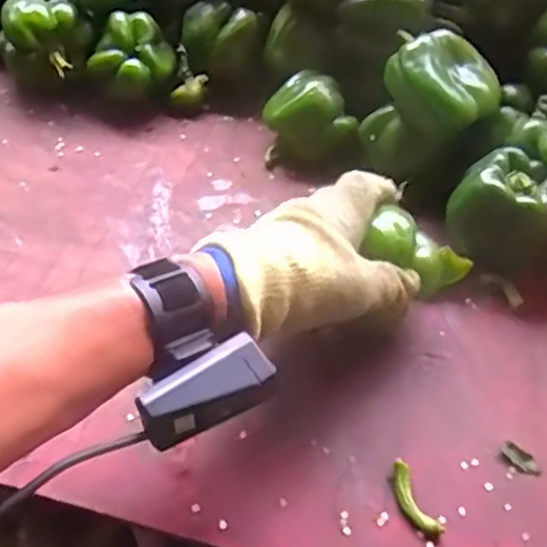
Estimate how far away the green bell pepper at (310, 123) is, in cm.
62.5
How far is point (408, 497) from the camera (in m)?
0.414
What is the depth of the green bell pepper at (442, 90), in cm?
56.5
